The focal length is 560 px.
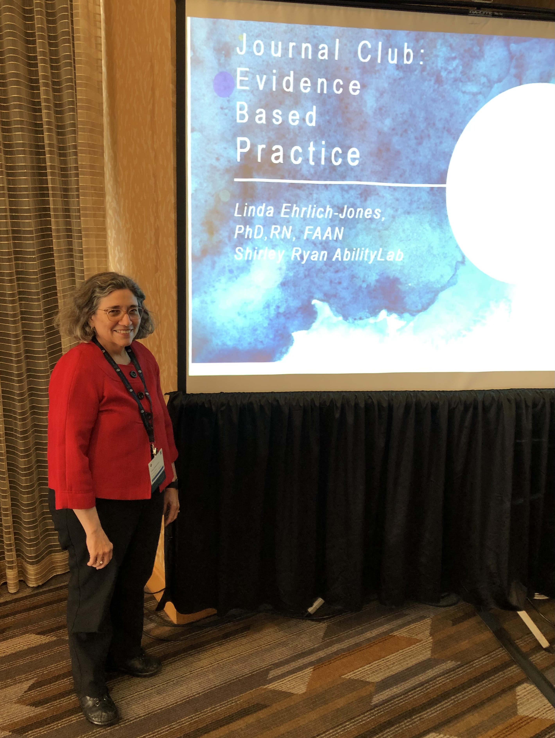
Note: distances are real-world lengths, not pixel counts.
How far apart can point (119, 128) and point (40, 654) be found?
1960 mm

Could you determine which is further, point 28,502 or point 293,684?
point 28,502

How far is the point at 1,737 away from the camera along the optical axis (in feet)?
5.64

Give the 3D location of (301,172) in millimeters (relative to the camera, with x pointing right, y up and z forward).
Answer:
(82, 683, 1951)

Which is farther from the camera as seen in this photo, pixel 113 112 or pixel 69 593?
pixel 113 112

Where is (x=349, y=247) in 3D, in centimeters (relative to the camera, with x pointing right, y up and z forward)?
(26, 44, 203)

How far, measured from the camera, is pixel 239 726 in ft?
5.86

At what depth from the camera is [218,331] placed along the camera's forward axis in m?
2.03

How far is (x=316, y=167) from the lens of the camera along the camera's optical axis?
1956 mm

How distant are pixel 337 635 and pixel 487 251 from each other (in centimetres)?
159

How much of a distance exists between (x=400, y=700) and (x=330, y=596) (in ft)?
1.47

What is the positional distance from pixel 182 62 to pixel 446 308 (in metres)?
1.26

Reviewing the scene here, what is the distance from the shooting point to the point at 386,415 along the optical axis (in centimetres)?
212

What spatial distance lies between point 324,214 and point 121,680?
1.78 meters

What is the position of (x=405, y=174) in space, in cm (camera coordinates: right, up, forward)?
(46, 69, 201)

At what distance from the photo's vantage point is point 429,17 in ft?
6.25

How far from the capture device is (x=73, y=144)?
212 cm

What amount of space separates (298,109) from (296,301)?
646mm

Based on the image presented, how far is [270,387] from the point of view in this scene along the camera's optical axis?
209 centimetres

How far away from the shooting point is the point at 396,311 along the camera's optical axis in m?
2.11

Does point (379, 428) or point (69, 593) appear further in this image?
point (379, 428)
